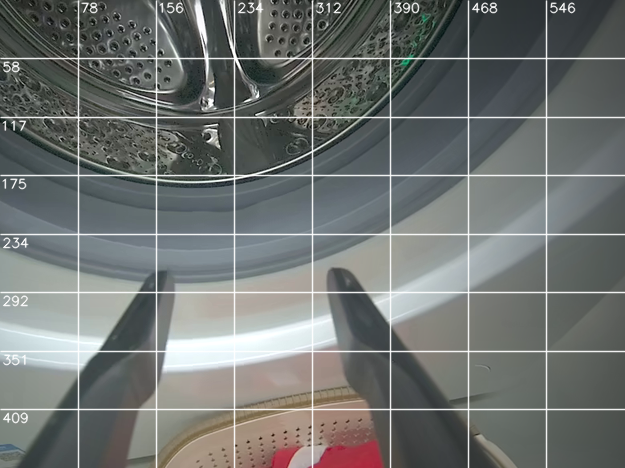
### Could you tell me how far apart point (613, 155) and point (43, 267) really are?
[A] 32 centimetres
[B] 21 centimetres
[A] 32 centimetres

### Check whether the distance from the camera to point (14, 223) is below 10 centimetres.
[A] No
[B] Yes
[A] No

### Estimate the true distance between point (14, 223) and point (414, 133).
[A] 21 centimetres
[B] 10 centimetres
[A] 21 centimetres

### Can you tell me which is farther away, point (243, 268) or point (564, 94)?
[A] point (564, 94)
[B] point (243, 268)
[B] point (243, 268)

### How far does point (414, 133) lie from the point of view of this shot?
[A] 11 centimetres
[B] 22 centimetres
[B] 22 centimetres

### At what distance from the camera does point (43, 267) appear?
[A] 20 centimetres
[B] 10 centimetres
[A] 20 centimetres

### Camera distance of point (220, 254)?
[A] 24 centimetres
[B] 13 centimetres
[A] 24 centimetres

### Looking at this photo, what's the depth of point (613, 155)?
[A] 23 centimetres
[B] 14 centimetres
[A] 23 centimetres

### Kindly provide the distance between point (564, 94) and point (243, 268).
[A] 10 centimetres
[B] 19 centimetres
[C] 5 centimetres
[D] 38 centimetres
[B] 19 centimetres

